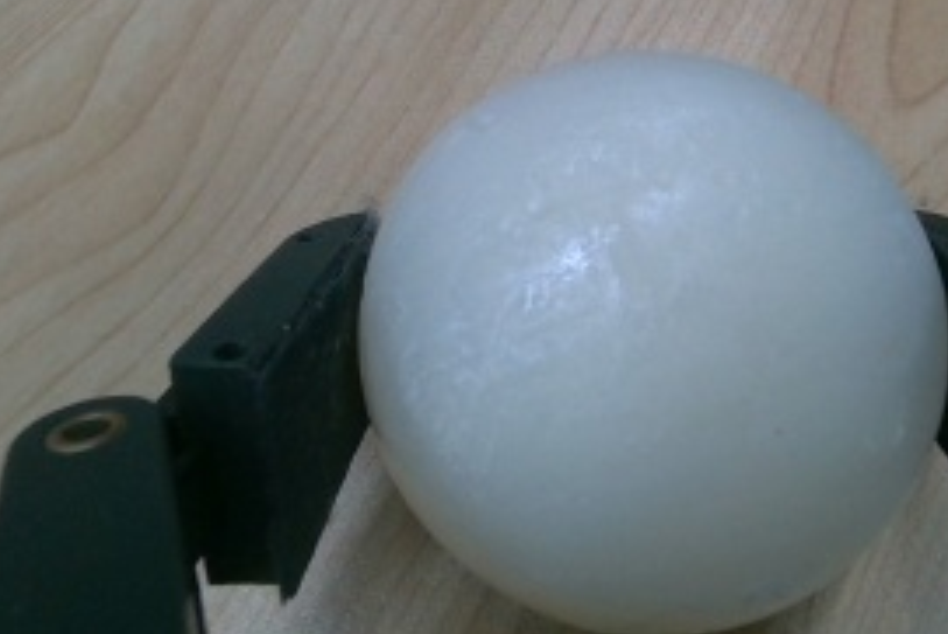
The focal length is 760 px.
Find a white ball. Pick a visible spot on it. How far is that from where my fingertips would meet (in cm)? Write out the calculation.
Where the fingertips would meet: at (624, 268), depth ≈ 11.4 cm
White ball: at (655, 320), depth ≈ 6.8 cm
Forward = object depth − fingertip depth = 6.8 − 11.4 = -4.6 cm
Right of the fingertips ≈ -0.1 cm
Down from the fingertips ≈ 0.2 cm
Straight-line distance = √(forward² + right² + down²) = √((-4.6)² + (-0.1)² + 0.2²) = 4.6 cm
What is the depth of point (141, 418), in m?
0.064
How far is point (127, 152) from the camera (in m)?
0.127
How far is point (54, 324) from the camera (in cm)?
11.6
